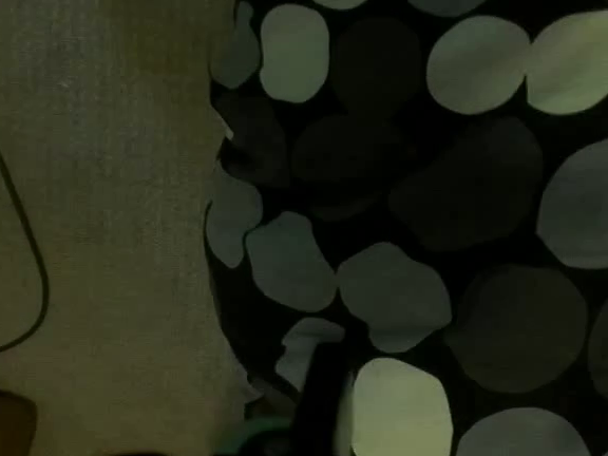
How far is pixel (238,82) from where the picture was taken (mm)? Digits only. 471
If I'm looking through this camera, how far away is pixel (556,232) (mm)? Digits only. 398
Find the distance between pixel (212,38) and pixel (150,373). (in mm) Digits only. 549
